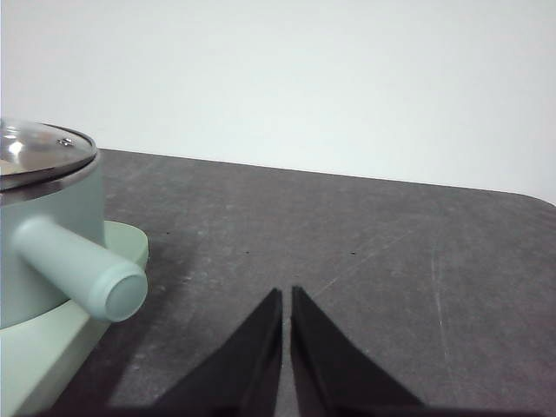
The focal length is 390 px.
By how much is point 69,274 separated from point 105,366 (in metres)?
0.126

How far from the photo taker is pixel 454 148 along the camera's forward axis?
71.3 cm

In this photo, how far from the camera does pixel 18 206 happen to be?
220mm

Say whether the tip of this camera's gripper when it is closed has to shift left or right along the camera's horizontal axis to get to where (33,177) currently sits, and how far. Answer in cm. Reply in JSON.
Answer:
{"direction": "left", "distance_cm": 14.4}

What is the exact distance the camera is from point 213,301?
14.49 inches

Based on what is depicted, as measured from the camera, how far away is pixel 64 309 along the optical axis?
25.9cm

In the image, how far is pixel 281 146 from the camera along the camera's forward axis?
0.733 m

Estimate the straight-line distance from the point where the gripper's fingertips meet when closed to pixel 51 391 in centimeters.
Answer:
18.1

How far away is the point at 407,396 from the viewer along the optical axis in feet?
0.226

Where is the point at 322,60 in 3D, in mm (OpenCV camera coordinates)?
(64, -250, 667)

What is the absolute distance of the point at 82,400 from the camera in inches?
10.30

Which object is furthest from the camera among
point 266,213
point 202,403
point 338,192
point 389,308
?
point 338,192

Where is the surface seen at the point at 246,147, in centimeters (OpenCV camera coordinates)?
(-7.3, -11.3, 73.7)

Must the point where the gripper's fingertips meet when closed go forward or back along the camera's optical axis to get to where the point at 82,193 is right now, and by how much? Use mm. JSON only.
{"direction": "forward", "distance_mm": 133}

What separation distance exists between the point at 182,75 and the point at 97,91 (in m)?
0.160

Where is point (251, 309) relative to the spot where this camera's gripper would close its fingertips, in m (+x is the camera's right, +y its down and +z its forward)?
(-0.032, 0.065, 0.238)

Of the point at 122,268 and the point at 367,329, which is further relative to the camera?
the point at 367,329

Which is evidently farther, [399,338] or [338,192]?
[338,192]

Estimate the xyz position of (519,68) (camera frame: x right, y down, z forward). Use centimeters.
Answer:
(38.7, -23.0, 65.0)

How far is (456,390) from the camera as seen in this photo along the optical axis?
29.8 centimetres

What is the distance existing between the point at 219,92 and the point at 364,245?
1.280ft

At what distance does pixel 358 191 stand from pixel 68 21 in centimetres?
57.2

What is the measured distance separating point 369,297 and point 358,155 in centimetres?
38.8

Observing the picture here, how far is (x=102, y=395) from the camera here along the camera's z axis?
0.266 m

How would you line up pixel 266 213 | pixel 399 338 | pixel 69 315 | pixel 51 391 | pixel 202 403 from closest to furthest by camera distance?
pixel 202 403 < pixel 51 391 < pixel 69 315 < pixel 399 338 < pixel 266 213

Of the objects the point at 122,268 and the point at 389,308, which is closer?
the point at 122,268

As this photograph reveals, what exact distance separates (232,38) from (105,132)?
298 millimetres
